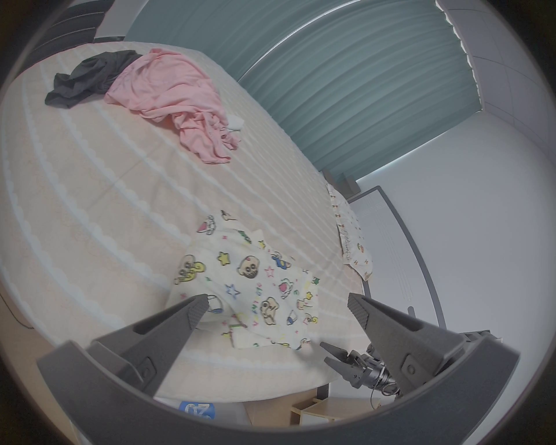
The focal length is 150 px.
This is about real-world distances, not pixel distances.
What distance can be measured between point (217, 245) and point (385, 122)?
1860mm

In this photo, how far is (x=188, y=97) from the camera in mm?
246

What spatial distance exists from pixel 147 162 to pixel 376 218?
1514 mm

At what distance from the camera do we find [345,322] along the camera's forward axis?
50.8 cm

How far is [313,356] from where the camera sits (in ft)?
0.995

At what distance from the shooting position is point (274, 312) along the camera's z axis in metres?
0.248

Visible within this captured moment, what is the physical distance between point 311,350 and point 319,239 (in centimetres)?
42.7

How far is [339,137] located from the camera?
1364 mm

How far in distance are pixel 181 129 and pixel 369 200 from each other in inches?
62.82

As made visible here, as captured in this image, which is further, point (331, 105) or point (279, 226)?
point (331, 105)

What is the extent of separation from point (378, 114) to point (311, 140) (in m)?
0.758

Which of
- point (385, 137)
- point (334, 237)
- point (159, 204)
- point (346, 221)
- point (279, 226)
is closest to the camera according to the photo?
point (159, 204)

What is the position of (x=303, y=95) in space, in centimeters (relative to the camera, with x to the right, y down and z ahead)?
(23.8, -116.1, 110.1)

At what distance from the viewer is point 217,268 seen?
0.680 ft

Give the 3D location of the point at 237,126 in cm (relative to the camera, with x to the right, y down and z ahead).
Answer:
(-14.9, -36.5, 50.2)

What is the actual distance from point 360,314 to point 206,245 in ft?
0.711

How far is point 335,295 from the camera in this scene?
538mm

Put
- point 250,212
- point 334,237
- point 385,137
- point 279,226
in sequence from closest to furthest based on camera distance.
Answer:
1. point 250,212
2. point 279,226
3. point 334,237
4. point 385,137

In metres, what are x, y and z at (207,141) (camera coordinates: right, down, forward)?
(-0.164, -0.192, 0.309)

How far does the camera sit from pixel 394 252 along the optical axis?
929 millimetres

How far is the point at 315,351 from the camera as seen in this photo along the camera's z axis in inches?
12.39

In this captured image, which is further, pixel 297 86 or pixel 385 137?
pixel 385 137

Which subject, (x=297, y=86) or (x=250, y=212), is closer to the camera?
(x=250, y=212)
